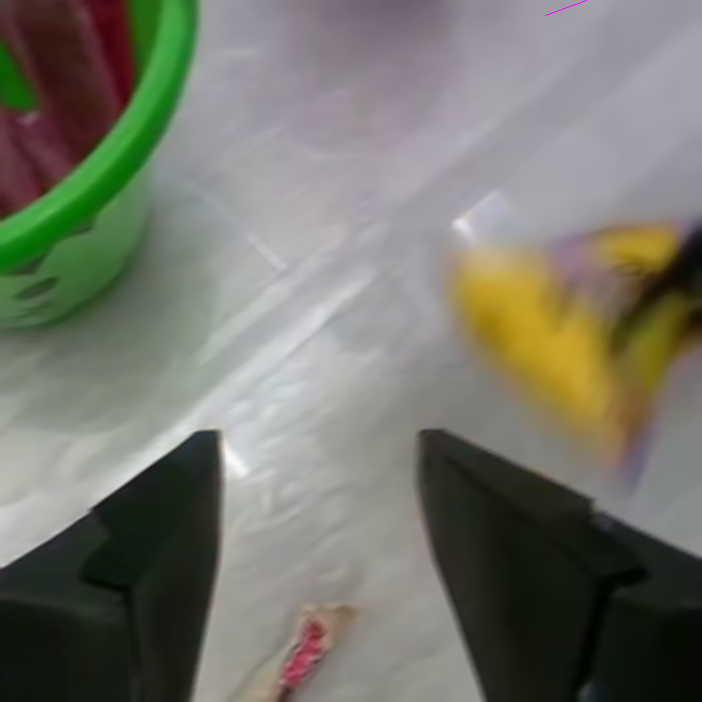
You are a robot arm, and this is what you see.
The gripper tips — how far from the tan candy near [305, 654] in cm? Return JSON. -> {"value_cm": 15.6}
